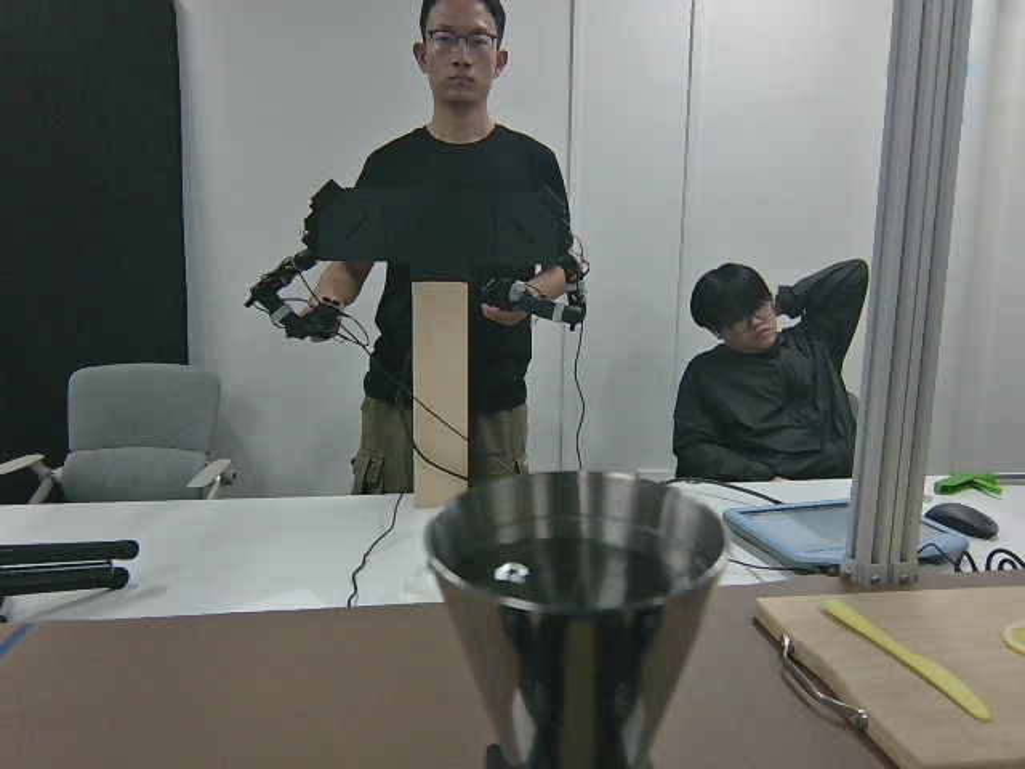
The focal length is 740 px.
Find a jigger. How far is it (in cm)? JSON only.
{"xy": [582, 624], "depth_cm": 20.5}
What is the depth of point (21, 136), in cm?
219.6
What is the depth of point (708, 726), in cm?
51.3
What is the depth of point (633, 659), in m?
0.210
